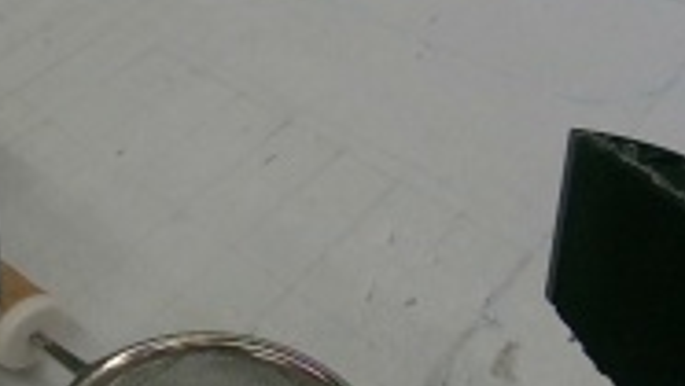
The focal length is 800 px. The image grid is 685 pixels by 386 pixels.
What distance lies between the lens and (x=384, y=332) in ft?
0.641

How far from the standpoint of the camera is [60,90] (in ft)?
0.812

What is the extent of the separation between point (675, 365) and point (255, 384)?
0.361 feet

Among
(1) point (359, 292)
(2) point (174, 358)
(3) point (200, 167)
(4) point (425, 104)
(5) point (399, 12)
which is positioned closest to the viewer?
(2) point (174, 358)

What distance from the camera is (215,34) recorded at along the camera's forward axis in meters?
0.271

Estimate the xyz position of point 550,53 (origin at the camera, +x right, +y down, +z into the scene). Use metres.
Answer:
(0.065, -0.045, 0.272)

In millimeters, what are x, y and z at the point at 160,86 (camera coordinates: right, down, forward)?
(-59, -34, 251)

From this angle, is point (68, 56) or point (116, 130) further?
point (68, 56)

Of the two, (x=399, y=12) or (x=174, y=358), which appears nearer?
(x=174, y=358)

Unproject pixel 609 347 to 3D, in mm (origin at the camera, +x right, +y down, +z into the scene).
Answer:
(30, 18, 102)

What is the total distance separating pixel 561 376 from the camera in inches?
7.54

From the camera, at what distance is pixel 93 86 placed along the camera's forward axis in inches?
9.82

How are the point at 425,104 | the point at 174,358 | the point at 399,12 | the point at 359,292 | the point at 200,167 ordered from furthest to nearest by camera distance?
the point at 399,12 → the point at 425,104 → the point at 200,167 → the point at 359,292 → the point at 174,358

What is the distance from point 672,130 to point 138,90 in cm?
15.8

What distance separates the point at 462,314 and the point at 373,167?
0.170 ft

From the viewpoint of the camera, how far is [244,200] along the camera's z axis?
22.0cm

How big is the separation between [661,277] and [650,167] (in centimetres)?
1.2

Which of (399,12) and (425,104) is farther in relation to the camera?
(399,12)

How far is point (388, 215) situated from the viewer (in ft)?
0.723

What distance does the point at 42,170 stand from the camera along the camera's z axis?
8.77 inches

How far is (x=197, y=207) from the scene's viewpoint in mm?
218

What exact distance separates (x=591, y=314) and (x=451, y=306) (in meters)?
0.098

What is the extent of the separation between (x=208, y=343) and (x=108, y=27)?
141 mm
